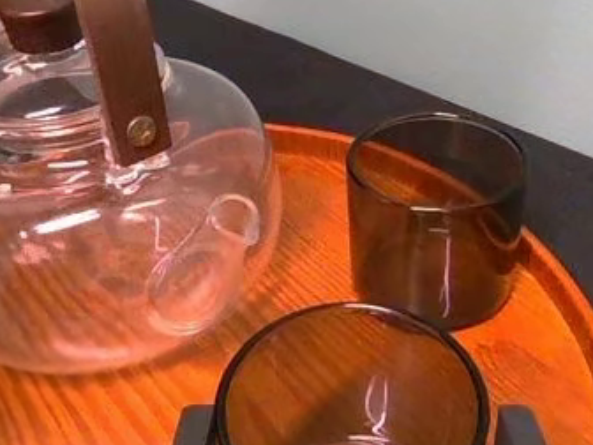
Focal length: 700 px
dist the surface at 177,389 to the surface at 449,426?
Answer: ~11.0 centimeters
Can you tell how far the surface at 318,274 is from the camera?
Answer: ~29.9 centimeters
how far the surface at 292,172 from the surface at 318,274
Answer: ~8.2 centimeters
